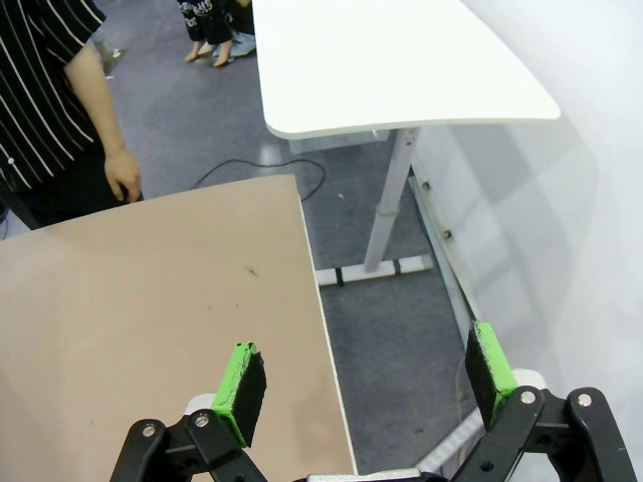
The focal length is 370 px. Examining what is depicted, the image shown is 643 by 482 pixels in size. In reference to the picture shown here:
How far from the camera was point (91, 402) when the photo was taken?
0.35 m

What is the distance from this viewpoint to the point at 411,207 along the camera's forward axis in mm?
1412

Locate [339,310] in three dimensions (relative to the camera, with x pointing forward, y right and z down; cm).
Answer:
(121.0, 7.8, 19.6)

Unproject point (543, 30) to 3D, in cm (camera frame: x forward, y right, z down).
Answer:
(55.6, 47.3, -46.1)

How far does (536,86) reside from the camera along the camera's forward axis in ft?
1.96

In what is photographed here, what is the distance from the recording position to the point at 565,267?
65.5cm

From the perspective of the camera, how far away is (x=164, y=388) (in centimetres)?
36.5

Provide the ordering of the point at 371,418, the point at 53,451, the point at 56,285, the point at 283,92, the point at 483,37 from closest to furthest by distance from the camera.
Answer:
the point at 53,451
the point at 56,285
the point at 283,92
the point at 483,37
the point at 371,418

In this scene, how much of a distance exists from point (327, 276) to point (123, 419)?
948 mm

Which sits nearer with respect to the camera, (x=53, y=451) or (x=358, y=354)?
(x=53, y=451)

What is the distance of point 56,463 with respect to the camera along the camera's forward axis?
309 mm

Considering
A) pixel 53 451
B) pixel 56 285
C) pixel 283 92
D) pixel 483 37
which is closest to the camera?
pixel 53 451

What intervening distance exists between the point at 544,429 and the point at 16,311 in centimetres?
61.0

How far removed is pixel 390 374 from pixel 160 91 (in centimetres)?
186.7

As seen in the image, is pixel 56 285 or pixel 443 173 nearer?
pixel 56 285

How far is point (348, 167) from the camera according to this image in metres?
1.50

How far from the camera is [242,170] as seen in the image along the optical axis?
4.915ft

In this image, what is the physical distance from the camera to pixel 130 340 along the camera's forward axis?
39.3cm

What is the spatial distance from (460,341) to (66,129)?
4.079 ft

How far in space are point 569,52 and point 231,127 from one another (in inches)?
57.14

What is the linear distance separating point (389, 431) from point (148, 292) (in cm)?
88.5

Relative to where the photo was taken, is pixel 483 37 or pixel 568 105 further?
pixel 483 37

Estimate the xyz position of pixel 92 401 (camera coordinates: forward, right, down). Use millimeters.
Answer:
(354, -265, 177)
